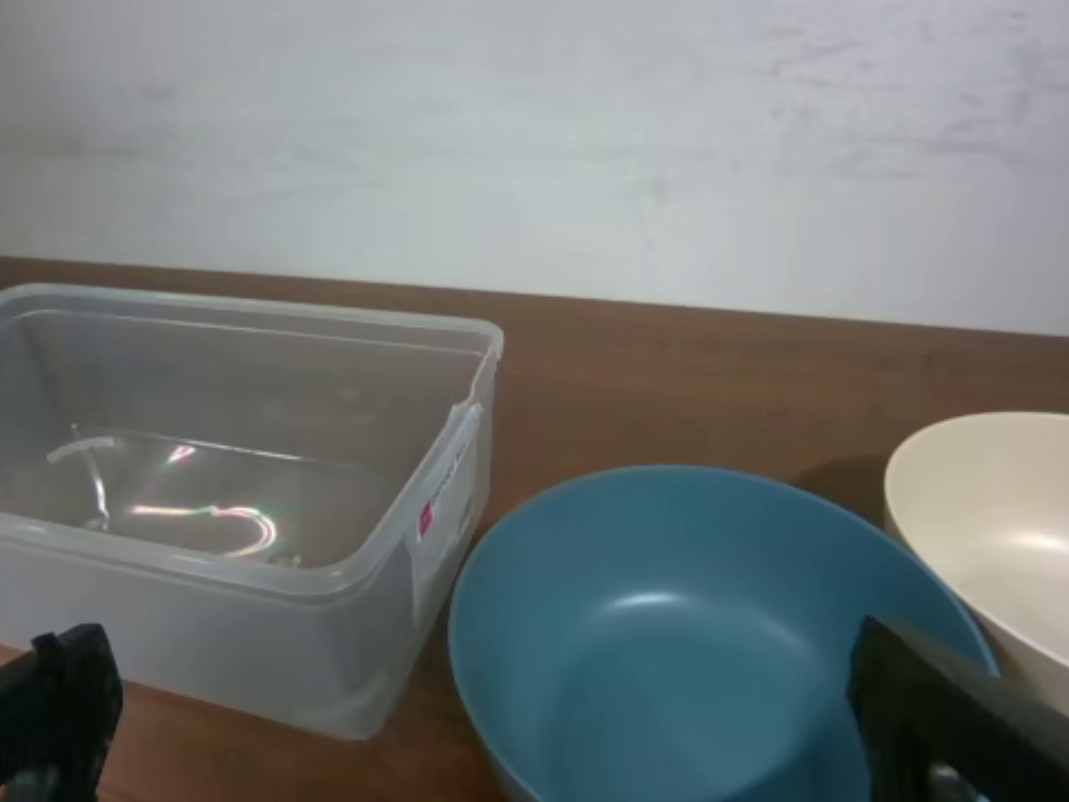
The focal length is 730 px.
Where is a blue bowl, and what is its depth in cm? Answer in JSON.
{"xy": [667, 593], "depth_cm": 31.3}
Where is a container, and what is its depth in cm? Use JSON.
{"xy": [208, 482], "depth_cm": 42.3}
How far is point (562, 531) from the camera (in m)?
0.297
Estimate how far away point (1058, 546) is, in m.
0.335
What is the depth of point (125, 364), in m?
0.441
